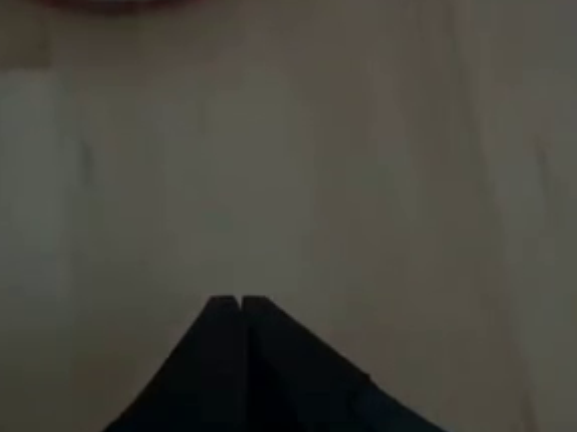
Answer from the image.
> how far between the surface at (372, 125) and the surface at (368, 368)
Use m.
0.051
> What's the camera depth reading for the surface at (194, 53) in m?
0.137
> depth from camera for the surface at (431, 181)
Use m.
0.148
> From the camera, how far is the surface at (372, 125) in m?
0.146
